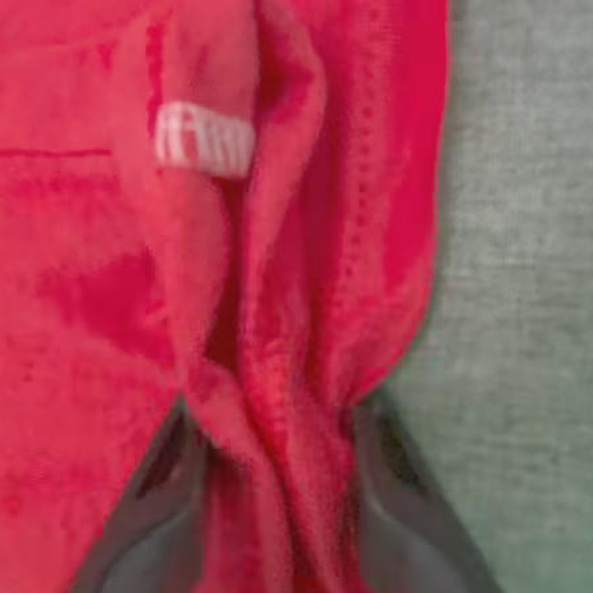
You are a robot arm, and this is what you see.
**Need to know how long the small white tag is before moving on.**
1.3 centimeters

**What depth does the camera see the small white tag at?**
8.1 centimeters

